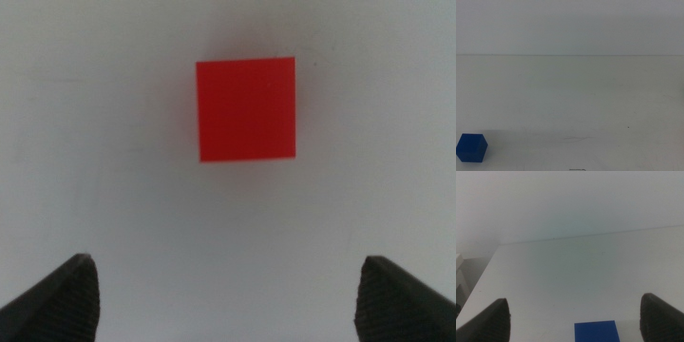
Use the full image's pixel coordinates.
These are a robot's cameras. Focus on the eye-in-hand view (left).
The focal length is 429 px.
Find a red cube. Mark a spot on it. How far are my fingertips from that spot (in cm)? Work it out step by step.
Where the fingertips would meet: pixel (230, 285), depth ≈ 11.9 cm
Red cube: pixel (246, 109), depth ≈ 20.9 cm
Ahead = object depth − fingertip depth = 20.9 − 11.9 = 9.0 cm
Right of the fingertips ≈ 1.3 cm
Down from the fingertips ≈ -6.1 cm
Total distance = √(ahead² + right² + down²) = √(9.0² + 1.3² + (-6.1)²) = 10.9 cm
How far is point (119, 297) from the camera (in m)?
0.279
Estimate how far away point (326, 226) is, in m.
0.269
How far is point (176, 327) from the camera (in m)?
0.283
